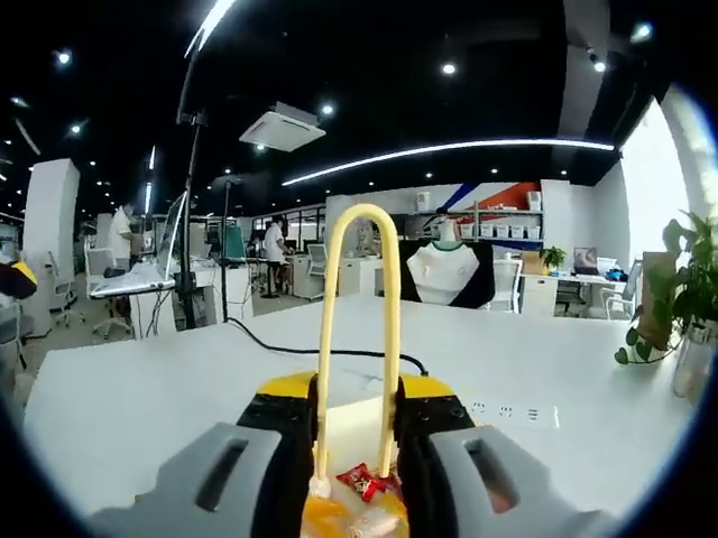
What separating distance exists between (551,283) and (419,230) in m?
2.341

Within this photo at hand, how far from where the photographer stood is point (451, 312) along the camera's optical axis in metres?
0.758

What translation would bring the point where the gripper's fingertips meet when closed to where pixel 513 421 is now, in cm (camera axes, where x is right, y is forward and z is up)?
(18.9, 7.3, -14.1)

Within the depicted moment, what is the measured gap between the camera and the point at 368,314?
0.738m

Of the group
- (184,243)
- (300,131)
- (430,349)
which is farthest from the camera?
(300,131)

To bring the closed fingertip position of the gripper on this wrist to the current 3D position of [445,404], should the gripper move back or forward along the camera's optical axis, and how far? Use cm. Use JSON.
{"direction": "back", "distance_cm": 5.4}

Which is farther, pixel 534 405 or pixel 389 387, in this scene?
pixel 534 405

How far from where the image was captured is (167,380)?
0.256 m

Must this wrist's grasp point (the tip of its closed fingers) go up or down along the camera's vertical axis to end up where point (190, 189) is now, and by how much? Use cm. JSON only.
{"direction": "up", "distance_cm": 31.5}

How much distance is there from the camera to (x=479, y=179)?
4281 mm

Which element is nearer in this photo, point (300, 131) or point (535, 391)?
point (535, 391)

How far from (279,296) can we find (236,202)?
2864 millimetres

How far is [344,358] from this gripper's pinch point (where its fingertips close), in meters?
0.325

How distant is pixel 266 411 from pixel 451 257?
0.994 metres

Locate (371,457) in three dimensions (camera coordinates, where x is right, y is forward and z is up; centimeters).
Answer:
(1.6, 17.9, -19.1)

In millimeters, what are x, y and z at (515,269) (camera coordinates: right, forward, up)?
(1390, 1719, -17)

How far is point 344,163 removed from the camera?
4127mm

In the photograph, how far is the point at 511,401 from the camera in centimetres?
24.3

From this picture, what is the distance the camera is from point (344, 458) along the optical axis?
177mm

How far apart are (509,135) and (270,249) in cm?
453.4

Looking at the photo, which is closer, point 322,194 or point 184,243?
point 184,243

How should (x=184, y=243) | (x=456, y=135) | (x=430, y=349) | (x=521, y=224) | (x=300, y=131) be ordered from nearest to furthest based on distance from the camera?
1. (x=430, y=349)
2. (x=184, y=243)
3. (x=300, y=131)
4. (x=456, y=135)
5. (x=521, y=224)

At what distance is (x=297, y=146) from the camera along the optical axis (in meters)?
3.173

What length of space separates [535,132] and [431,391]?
13.655 feet

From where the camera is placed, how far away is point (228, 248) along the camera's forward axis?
5.369 ft

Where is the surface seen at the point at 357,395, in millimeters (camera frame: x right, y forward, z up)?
(2, 304, -183)

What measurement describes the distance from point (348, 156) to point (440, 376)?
453.2cm
